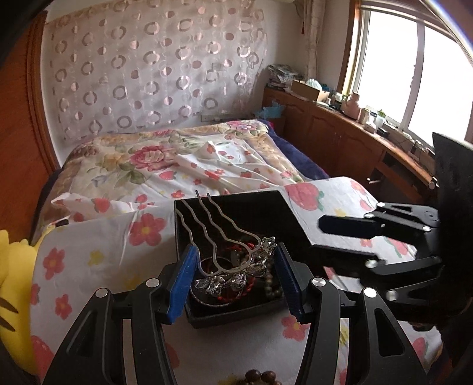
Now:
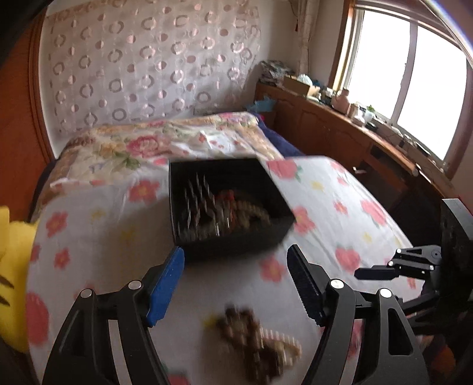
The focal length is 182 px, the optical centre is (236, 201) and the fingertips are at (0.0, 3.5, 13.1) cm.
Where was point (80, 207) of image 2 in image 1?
[78, 245]
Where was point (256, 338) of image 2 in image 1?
out of view
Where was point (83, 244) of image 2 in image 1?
[83, 291]
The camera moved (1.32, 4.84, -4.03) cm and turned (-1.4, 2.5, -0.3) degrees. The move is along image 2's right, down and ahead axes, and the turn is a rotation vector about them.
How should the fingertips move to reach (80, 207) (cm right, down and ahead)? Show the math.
Match in image 1: (78, 245)
Lens distortion: too large to triangulate
Depth by eye ~ 21.4 cm
Right of the camera ~ -25.2 cm
Down from the camera ~ 1.0 cm
Offset = (right, down, depth) - fingertips = (-25.2, 1.0, 21.4) - (0.0, 3.5, 13.1) = (-25.2, -2.5, 8.3) cm
Between the fingers? no
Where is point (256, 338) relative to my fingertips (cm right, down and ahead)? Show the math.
Match in image 1: out of view, so can't triangulate
Depth by eye ~ 12.6 cm
Right of the camera ~ 1.8 cm
Down from the camera ~ 12.0 cm
Offset = (right, down, depth) - fingertips = (1.8, 12.0, 12.6) - (0.0, 3.5, 13.1) = (1.8, 8.5, -0.5) cm
Between the fingers? no
